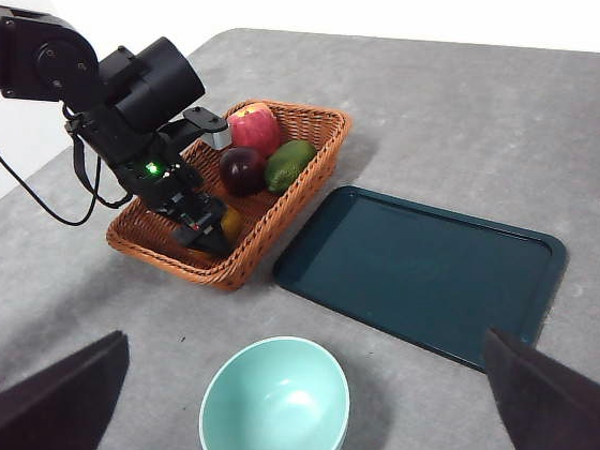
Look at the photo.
Prompt: Work out how far the point at (360, 388) is from the camera's viewpoint. [centimetres]
Response: about 42.6 centimetres

Prompt: Work out how far the point at (403, 237) is from the camera's viewpoint. [centimetres]
Response: about 52.9 centimetres

Prompt: Work out how far the point at (140, 233) is from the camera's viewpoint. [centimetres]
Response: about 58.5 centimetres

Prompt: Work out how far the point at (431, 201) is from the camera's viewpoint. [centimetres]
Response: about 56.1 centimetres

Prompt: Work out how far the point at (244, 159) is from the camera's viewpoint. [centimetres]
Response: about 59.3 centimetres

Prompt: Work out how far the point at (75, 280) is from the camera's viewpoint. [centimetres]
Response: about 60.8 centimetres

